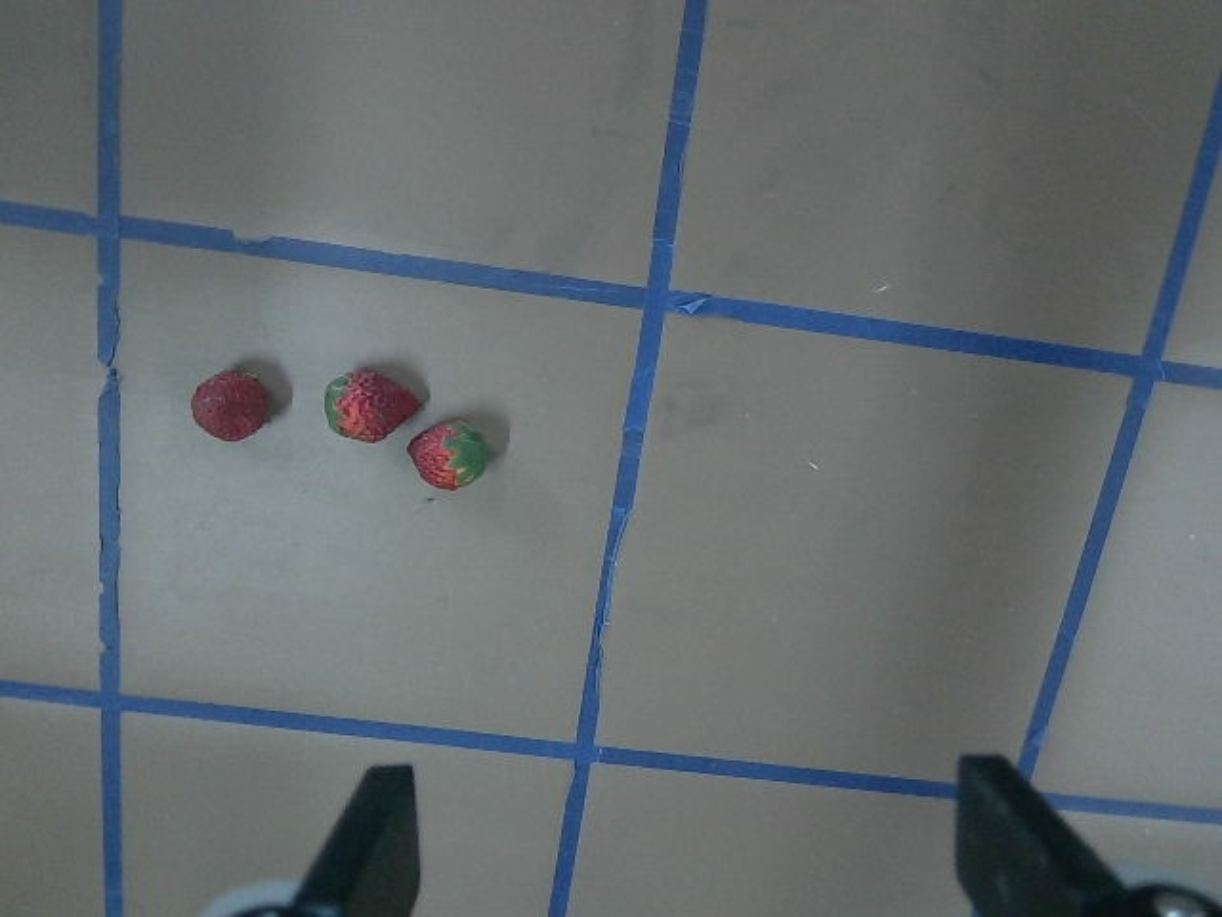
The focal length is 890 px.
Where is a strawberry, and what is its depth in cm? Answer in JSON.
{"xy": [367, 402], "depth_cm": 38.5}
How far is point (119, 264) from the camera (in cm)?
39.1
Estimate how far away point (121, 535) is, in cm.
42.5
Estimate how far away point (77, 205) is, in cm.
38.3
